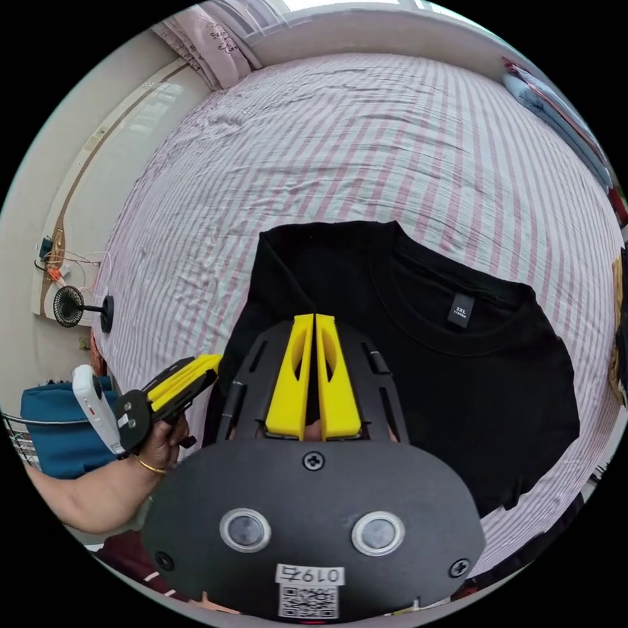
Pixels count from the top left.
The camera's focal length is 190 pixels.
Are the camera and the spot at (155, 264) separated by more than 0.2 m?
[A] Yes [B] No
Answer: [A] Yes
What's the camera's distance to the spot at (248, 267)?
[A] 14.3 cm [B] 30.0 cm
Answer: [B] 30.0 cm
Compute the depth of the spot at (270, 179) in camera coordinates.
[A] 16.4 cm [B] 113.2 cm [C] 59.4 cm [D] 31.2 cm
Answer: [D] 31.2 cm
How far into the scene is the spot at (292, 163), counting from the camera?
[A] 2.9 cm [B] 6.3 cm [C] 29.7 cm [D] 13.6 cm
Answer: [C] 29.7 cm
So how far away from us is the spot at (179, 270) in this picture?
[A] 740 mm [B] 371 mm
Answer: [B] 371 mm
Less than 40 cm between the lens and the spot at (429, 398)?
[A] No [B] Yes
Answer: [B] Yes
